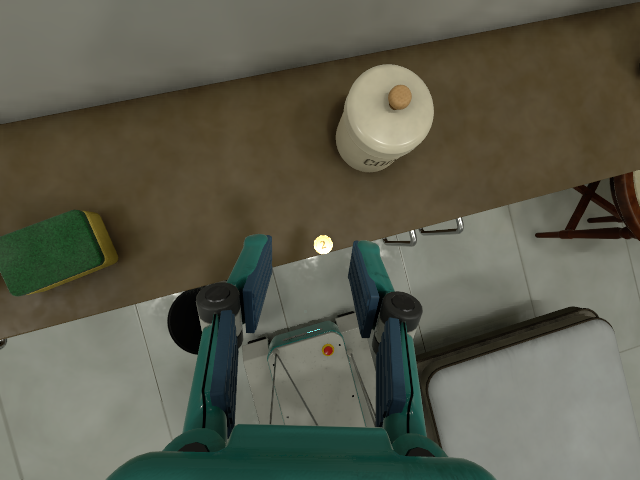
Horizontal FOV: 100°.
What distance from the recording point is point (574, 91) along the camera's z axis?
0.384 meters

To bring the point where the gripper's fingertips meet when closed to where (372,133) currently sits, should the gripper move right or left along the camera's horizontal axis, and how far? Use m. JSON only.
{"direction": "right", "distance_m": 0.055}

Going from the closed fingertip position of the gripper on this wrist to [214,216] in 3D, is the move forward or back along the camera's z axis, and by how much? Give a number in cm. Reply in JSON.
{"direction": "forward", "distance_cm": 19.7}

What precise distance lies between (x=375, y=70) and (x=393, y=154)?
3.23 inches

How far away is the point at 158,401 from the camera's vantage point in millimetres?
1173

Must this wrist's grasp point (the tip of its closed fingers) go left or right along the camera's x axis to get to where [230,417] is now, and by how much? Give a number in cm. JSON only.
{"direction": "left", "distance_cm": 2.1}

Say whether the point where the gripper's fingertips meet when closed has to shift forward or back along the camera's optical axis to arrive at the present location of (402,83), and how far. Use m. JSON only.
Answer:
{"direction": "forward", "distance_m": 0.128}

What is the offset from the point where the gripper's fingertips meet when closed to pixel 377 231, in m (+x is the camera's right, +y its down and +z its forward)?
(0.079, -0.027, 0.218)

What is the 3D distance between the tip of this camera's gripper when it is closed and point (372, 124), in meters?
0.187

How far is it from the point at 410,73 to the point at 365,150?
0.085m

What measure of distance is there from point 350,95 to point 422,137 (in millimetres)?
83

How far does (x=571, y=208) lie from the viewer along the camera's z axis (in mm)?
1385

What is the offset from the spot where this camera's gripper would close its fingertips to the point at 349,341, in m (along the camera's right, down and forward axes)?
(0.125, 0.398, 0.969)

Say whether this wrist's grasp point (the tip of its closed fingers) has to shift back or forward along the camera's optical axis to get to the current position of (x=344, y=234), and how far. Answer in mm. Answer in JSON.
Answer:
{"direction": "forward", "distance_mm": 213}

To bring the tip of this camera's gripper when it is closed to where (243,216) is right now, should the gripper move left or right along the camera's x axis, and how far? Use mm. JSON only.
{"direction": "left", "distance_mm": 90}

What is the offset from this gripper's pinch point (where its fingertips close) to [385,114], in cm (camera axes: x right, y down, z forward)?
(6.7, -13.7, 12.5)

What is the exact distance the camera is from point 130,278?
32.2 centimetres

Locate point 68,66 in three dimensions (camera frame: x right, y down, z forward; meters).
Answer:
(-0.238, -0.164, 0.256)

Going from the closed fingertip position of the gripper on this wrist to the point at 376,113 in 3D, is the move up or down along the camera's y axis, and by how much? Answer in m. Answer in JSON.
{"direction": "up", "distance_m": 0.138}

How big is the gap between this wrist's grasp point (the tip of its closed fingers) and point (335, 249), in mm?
213
